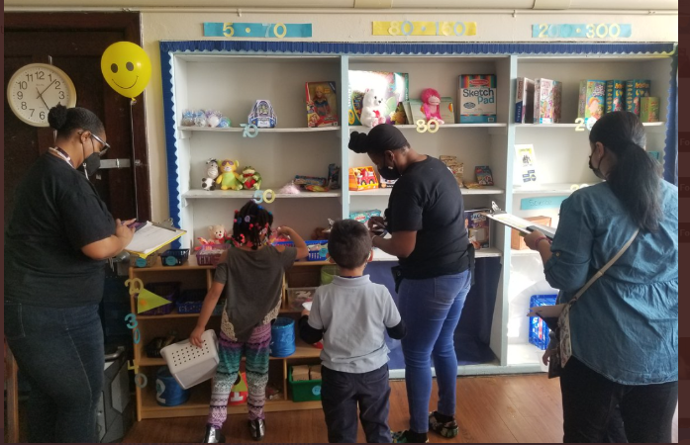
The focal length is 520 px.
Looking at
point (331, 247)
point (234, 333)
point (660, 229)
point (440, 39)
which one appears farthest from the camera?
point (440, 39)

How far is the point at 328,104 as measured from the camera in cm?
303

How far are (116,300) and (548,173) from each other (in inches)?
109

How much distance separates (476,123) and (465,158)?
0.28 meters

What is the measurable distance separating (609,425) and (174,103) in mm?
2468

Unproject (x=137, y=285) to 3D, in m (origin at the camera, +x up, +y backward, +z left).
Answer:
(-0.32, -2.65, 1.07)

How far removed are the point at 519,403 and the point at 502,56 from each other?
6.28 ft

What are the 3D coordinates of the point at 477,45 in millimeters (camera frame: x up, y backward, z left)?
(967, -2826, -726)

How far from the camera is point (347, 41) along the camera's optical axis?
281 cm

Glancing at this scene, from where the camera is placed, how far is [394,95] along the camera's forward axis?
122 inches

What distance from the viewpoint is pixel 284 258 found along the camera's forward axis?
2367 mm

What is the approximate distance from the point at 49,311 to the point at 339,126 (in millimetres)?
1757

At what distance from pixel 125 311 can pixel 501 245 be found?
2.24 metres

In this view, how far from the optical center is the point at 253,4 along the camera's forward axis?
2.75 meters

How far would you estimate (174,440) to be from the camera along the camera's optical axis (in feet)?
8.34

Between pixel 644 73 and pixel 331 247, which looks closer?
pixel 331 247

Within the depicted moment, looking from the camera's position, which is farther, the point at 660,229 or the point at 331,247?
the point at 331,247

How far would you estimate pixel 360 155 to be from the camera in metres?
3.23

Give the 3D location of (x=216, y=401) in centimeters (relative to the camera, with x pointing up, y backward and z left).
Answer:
(-85, -244, 61)

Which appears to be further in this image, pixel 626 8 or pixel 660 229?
pixel 626 8

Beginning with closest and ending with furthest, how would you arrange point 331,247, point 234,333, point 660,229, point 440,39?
1. point 660,229
2. point 331,247
3. point 234,333
4. point 440,39

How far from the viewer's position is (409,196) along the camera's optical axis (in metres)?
2.02

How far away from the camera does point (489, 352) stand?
10.7 feet
